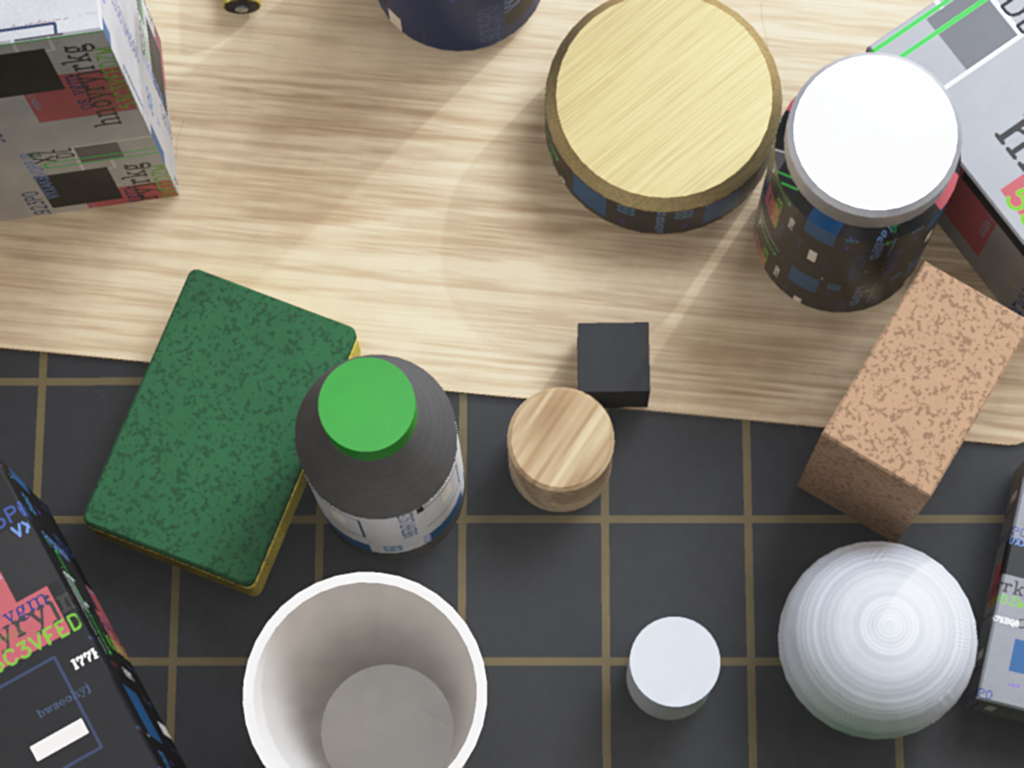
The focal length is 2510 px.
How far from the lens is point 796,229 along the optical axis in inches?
33.08

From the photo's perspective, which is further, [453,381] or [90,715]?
[453,381]

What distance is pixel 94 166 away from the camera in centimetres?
88.2

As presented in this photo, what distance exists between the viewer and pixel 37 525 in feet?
2.70

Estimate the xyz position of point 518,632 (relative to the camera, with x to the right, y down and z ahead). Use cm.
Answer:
(0.2, 8.8, 88.7)

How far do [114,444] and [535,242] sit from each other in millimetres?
170

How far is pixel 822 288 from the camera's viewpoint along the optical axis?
2.886ft

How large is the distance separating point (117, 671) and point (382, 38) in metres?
0.27

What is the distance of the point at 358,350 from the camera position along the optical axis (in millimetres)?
901

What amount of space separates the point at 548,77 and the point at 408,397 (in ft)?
0.58

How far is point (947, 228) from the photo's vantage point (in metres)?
0.91

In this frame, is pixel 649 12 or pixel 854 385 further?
pixel 649 12

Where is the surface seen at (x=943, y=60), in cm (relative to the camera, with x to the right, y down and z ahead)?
(14.9, -11.2, 86.8)

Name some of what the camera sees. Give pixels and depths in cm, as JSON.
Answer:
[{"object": "ball", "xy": [877, 640], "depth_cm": 81.8}, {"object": "can", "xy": [662, 112], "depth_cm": 89.4}]

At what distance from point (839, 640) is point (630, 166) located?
7.33 inches

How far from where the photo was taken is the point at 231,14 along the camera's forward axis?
0.94 m

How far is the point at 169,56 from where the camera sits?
93.9 centimetres
